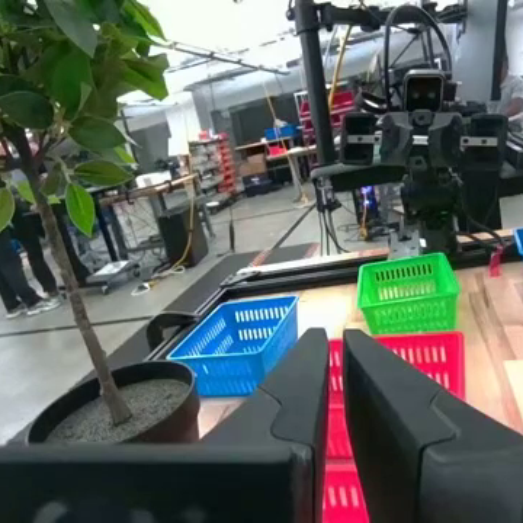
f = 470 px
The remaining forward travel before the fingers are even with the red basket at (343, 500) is 13.2cm.
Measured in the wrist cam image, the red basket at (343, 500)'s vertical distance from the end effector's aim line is 18.6cm down.
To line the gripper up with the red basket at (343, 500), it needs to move 2.2cm to the right.
